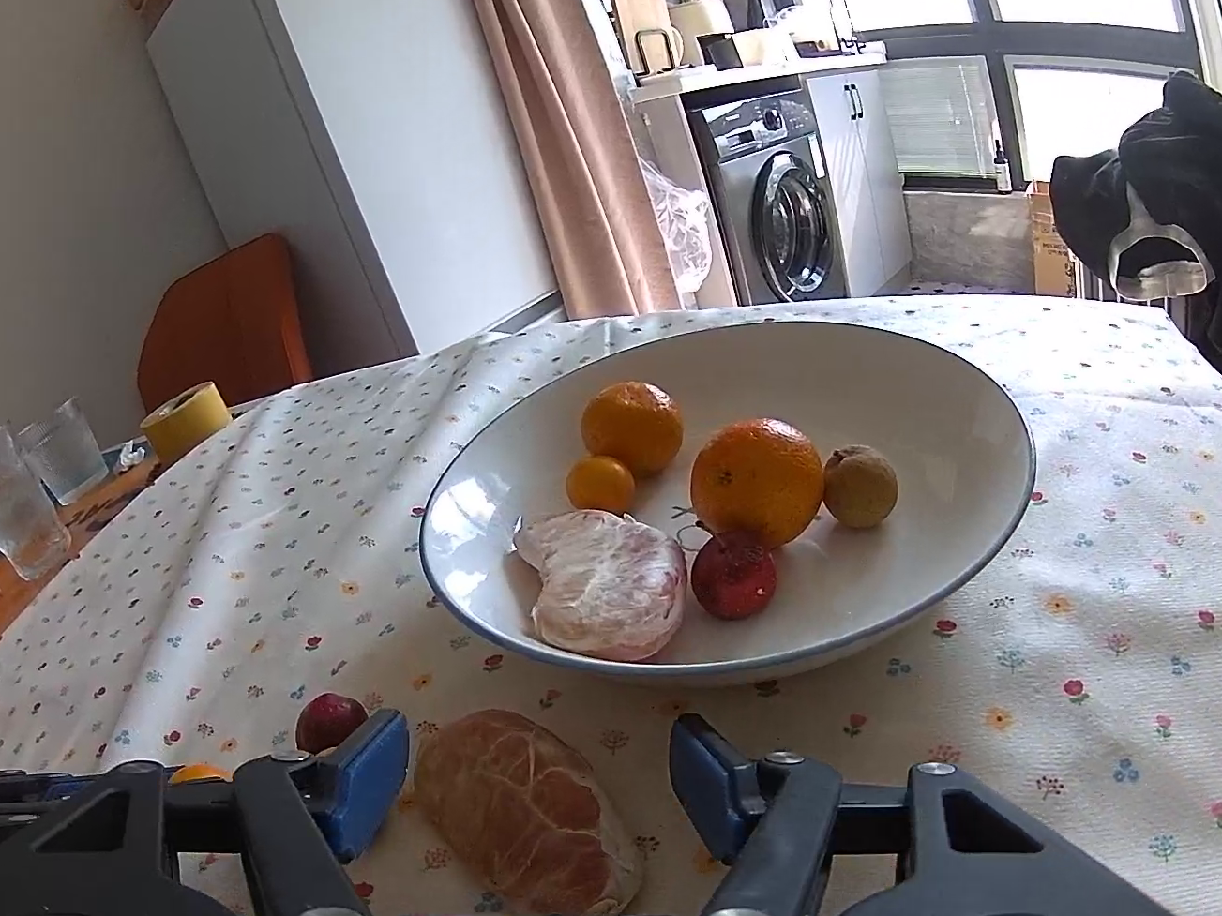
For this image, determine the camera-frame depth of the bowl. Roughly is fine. 24 cm
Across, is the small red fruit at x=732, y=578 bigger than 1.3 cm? yes
